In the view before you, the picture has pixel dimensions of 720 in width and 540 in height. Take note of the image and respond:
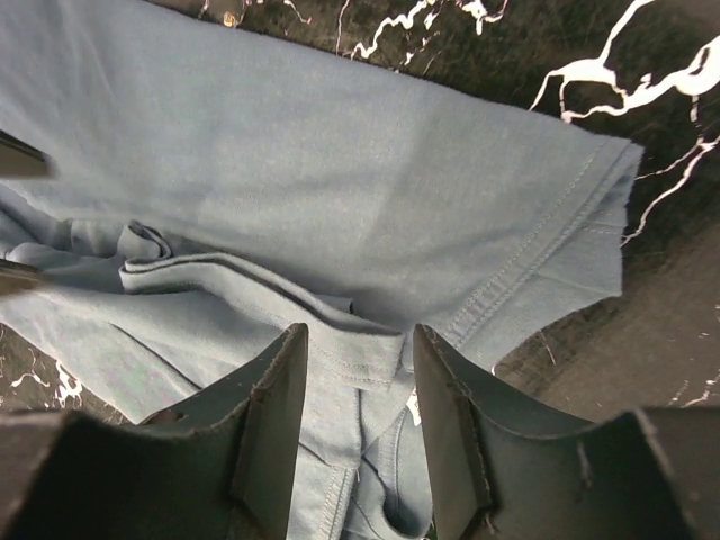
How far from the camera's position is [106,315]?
21.3cm

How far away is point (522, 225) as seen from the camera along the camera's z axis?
160mm

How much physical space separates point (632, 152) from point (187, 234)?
0.637 ft

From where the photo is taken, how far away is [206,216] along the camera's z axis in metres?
0.215

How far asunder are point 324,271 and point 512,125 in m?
0.098

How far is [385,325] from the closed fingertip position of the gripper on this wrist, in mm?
47

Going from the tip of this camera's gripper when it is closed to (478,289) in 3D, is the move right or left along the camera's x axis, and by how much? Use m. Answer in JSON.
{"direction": "right", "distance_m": 0.047}

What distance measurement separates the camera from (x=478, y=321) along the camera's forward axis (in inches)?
7.05

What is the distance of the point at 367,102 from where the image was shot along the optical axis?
0.171m

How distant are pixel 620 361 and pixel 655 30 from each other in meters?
0.117

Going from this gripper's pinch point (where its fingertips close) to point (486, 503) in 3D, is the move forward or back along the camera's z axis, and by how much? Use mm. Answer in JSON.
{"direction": "back", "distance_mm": 86}

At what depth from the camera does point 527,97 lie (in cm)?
15.2

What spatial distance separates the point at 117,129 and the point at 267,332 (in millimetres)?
127

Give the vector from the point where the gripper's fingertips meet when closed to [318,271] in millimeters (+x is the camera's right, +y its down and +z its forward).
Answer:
(-19, -21, 52)

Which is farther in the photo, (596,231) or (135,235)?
(135,235)

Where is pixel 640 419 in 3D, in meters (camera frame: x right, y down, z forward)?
(0.021, 0.011, 0.034)

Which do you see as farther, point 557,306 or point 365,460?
point 365,460

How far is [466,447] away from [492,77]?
0.129 metres

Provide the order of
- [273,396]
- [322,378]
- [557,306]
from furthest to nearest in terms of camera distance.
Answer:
1. [322,378]
2. [557,306]
3. [273,396]

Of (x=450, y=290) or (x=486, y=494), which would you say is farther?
(x=450, y=290)

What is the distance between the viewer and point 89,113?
0.220 metres

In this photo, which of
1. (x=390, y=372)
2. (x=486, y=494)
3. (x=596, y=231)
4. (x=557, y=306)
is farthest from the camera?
(x=390, y=372)

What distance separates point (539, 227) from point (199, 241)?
0.159m

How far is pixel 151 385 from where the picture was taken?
0.260 metres

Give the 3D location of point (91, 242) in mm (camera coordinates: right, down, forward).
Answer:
(-151, -18, 242)

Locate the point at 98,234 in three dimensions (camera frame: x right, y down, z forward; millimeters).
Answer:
(-146, -22, 240)

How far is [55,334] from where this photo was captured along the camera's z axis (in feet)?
0.922
